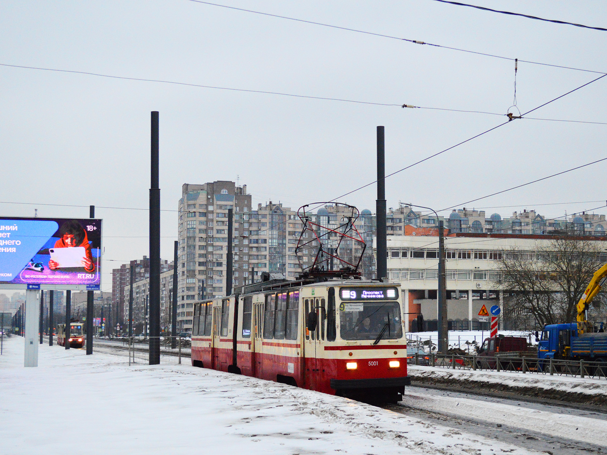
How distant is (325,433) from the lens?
9733mm

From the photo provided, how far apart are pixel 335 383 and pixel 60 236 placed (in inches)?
752

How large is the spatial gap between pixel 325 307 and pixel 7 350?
57.8 metres

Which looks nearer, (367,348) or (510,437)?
(510,437)

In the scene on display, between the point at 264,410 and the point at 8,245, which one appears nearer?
the point at 264,410

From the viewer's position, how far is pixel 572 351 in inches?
1096

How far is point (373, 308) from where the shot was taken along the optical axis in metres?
16.5

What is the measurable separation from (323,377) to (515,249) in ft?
199

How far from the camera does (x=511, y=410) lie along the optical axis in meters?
14.4

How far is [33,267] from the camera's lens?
1186 inches

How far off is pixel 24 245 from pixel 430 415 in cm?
2175

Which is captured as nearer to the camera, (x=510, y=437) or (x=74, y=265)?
(x=510, y=437)

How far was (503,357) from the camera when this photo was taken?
30.5 m

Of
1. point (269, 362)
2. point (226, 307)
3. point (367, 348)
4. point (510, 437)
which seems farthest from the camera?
point (226, 307)

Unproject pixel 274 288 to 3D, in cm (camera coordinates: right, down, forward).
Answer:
(-82, 173, 2014)

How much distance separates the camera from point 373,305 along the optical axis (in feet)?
54.1

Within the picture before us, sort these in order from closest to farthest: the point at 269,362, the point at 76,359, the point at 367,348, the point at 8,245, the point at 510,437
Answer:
the point at 510,437
the point at 367,348
the point at 269,362
the point at 8,245
the point at 76,359

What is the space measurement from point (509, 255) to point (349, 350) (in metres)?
58.4

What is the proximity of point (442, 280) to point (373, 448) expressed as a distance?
22992mm

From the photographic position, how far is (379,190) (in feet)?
82.6

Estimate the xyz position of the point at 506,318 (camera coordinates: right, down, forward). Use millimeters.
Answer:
(15542, 6965, 54304)

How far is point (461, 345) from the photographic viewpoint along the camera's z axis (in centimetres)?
6038

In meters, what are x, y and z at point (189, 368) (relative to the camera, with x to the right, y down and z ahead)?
(-4.07, 5.05, 25.47)
